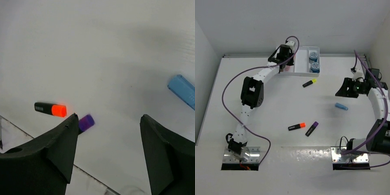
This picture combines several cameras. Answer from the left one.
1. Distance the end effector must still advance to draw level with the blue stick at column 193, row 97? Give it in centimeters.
Measured along the approach axis, the fingertips are short of the blue stick at column 193, row 97 by 7.3cm.
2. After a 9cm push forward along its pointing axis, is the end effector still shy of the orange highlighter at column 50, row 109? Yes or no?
Yes.
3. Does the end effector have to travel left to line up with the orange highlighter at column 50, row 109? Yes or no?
Yes.
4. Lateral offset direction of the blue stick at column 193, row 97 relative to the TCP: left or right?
Relative to my fingers, the blue stick at column 193, row 97 is on my right.
